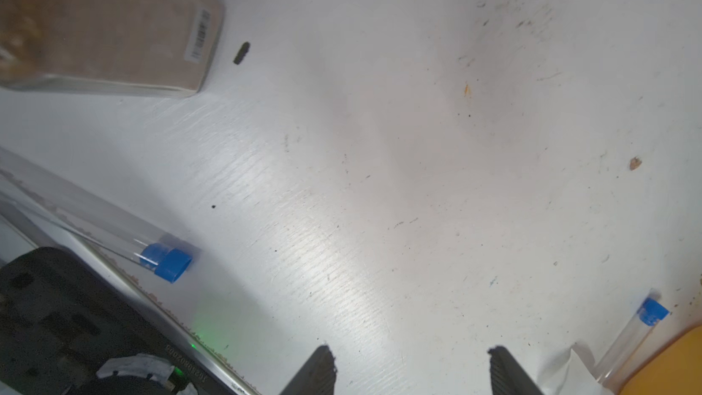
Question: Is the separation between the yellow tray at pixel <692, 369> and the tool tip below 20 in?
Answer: yes

